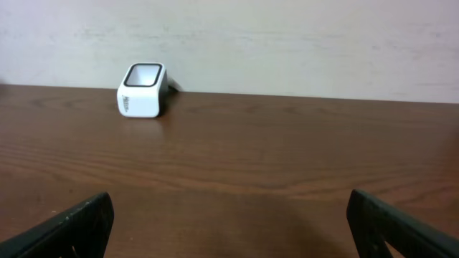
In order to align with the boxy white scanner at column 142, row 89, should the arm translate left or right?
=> left
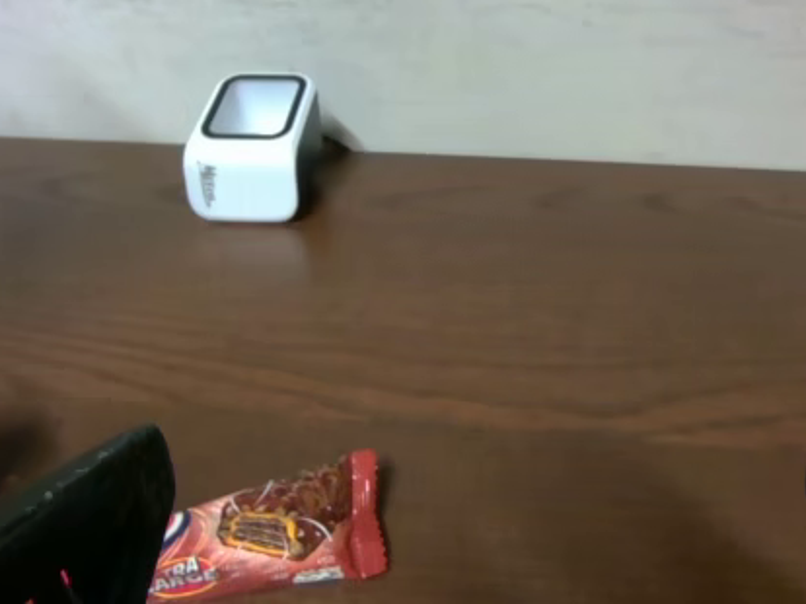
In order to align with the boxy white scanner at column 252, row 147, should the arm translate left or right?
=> left
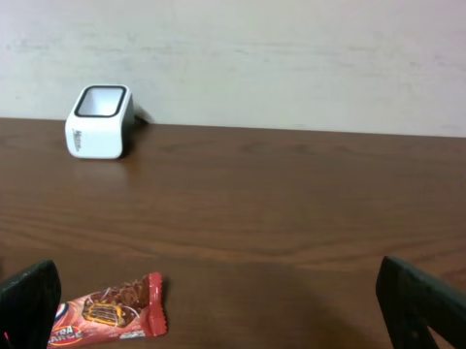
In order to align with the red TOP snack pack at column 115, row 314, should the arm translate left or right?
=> left
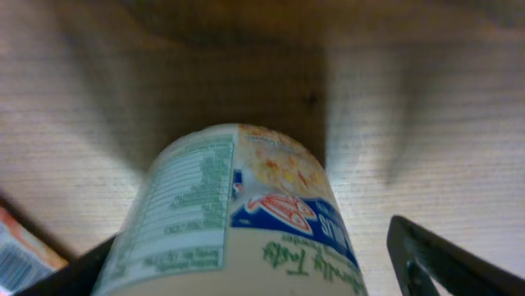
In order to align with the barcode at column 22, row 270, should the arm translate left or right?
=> left
